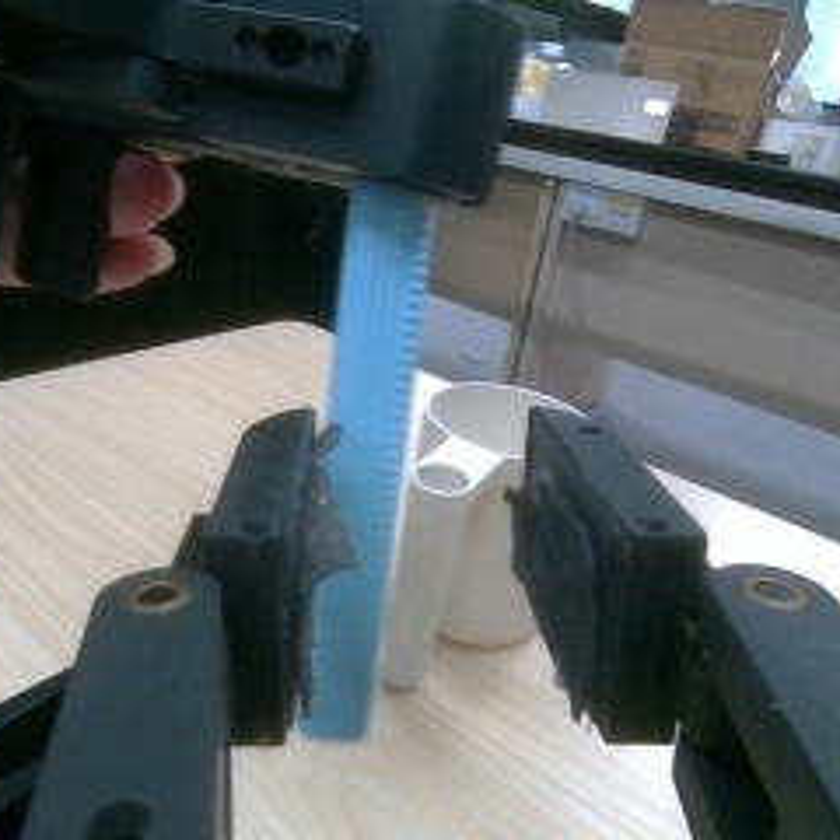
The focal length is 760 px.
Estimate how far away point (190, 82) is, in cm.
10.3
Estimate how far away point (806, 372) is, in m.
1.351
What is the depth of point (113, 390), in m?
0.512
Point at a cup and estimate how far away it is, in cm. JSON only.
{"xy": [463, 470], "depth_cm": 26.9}
